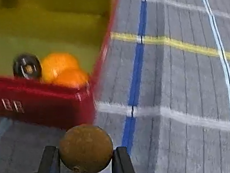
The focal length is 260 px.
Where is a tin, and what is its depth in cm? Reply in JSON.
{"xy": [2, 100], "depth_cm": 20.1}
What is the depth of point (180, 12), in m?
0.347
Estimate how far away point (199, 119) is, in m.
0.216
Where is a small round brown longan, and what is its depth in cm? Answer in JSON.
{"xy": [85, 148], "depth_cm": 11.2}
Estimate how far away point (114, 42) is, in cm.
29.3
